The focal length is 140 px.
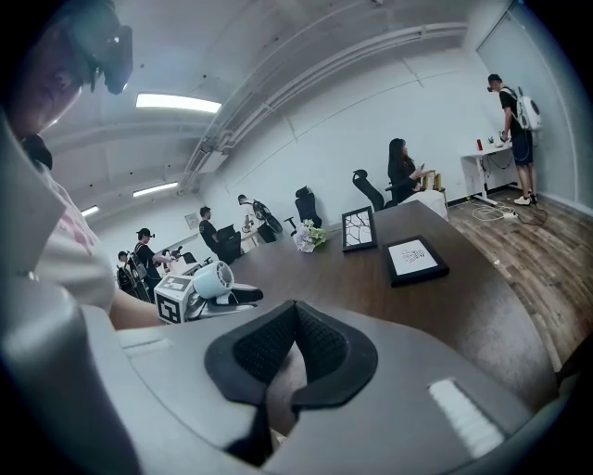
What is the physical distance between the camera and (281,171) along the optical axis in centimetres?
291.3

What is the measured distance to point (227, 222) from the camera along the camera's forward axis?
4478 mm

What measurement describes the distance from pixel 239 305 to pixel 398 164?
1984mm

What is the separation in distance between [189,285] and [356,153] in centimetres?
268.0

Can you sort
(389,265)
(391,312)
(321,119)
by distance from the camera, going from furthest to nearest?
(321,119) > (389,265) > (391,312)

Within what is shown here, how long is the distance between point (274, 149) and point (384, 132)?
2.171 m

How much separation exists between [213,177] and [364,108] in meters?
4.528

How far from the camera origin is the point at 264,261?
72.5 cm

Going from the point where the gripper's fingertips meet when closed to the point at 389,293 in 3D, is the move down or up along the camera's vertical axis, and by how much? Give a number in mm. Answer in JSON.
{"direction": "down", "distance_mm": 58}

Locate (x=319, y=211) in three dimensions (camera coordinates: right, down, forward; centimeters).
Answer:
(46.5, -43.7, 282.1)

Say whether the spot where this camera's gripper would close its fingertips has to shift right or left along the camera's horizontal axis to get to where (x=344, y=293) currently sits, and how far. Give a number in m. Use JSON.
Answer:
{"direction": "right", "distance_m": 0.108}

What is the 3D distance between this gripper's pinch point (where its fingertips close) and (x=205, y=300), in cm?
21.2

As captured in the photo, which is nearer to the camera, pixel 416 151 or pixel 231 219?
pixel 416 151

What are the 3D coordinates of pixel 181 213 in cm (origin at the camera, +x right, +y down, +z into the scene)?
(-411.4, -66.6, 418.7)

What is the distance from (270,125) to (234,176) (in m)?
1.707

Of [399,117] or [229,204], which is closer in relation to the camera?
[399,117]

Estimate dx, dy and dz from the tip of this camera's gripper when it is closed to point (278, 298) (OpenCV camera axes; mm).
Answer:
(-42, 128, 257)

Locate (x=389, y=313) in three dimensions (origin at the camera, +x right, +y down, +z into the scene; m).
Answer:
(0.149, 0.129, 0.183)

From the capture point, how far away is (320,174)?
2553 mm

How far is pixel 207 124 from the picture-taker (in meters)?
2.349

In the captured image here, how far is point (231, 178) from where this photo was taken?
3724 millimetres

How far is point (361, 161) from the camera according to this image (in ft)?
6.961

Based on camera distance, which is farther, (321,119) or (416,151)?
(321,119)

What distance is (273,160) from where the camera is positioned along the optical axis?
114.35 inches

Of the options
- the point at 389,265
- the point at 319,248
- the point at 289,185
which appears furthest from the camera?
the point at 289,185

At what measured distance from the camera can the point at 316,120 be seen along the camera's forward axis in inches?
86.18

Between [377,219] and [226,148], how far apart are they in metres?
3.866
